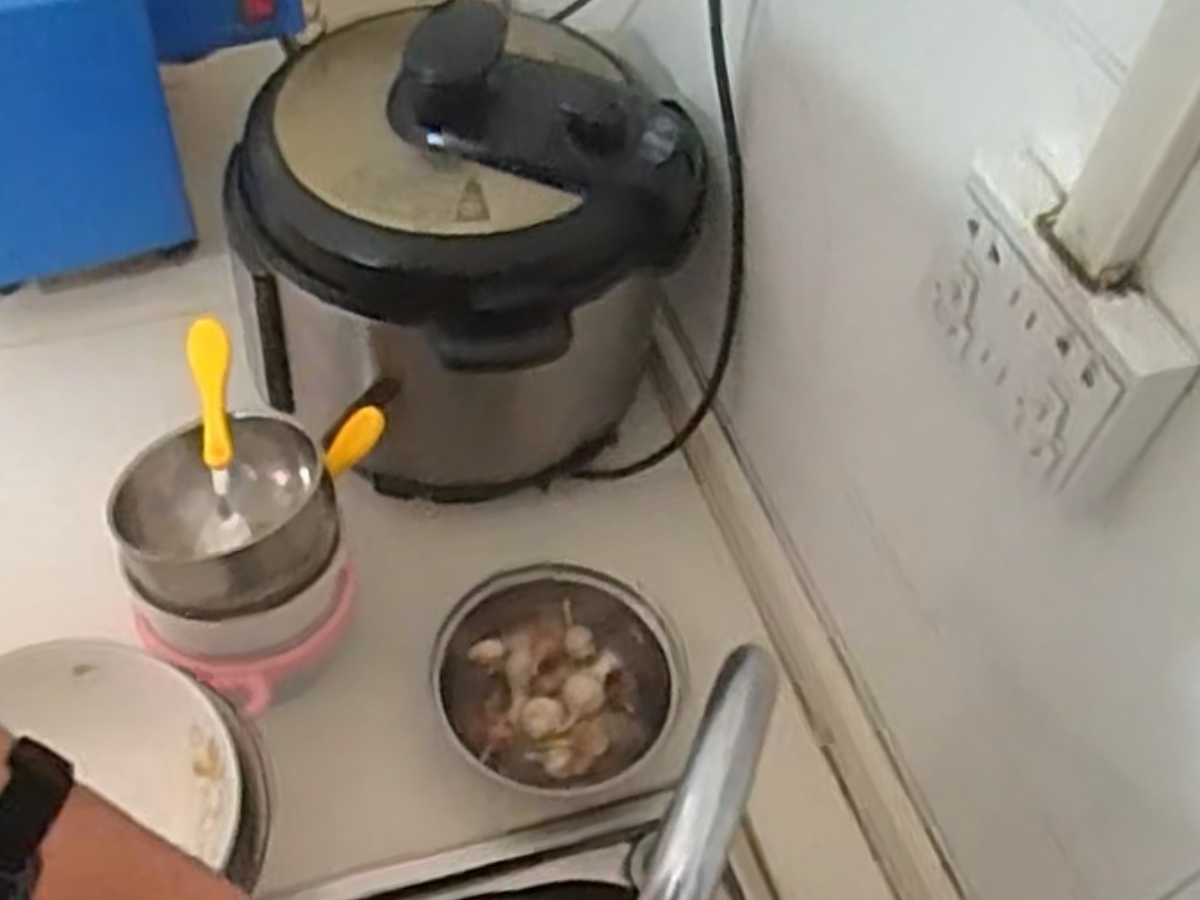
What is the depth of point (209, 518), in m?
0.65
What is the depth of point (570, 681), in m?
0.73
